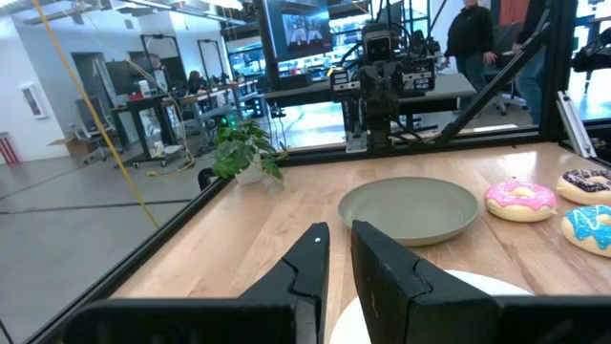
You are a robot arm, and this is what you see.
Operator: Tell me how to nudge the arm so it's aiming right at the white plate at pixel (x=493, y=285). (Unit: m)
Robot: right: 0.166, then down: 0.143
Operator: What distance is the white plate at pixel (x=493, y=285) from the camera at in m? Digits only.
Robot: 0.292
Operator: how far do the fingers have to go forward to get to the tiny blue donut
(Unit: m) Digits only.
Robot: 0.209
